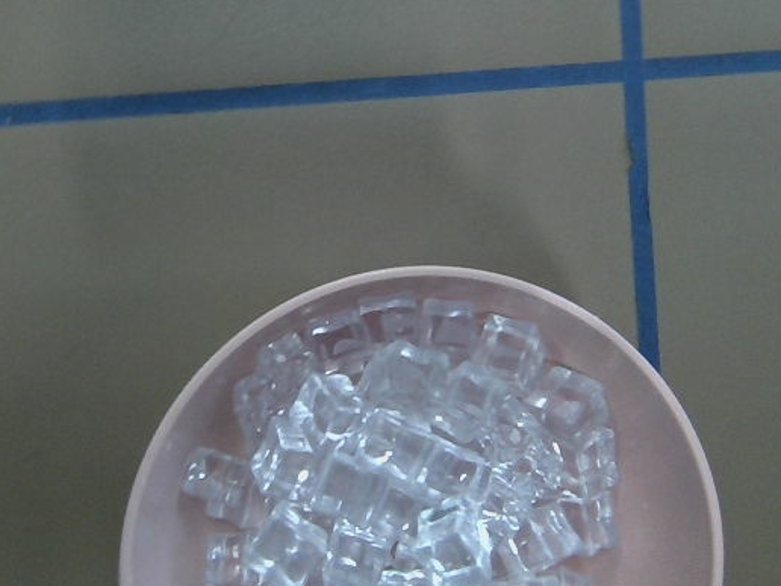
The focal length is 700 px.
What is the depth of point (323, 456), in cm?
27.1
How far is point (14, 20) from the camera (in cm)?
31.8
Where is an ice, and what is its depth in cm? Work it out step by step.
Position in the image: (285, 551)
Endpoints: (264, 582), (308, 519)
Size in the image = sqrt((308 - 264)**2 + (582 - 519)**2) = 77 px
Real size ~ 2.9 cm
Depth = focal length * real size / size in the image = 700 * 2.9 / 77 = 26.4 cm
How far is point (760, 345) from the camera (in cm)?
33.4
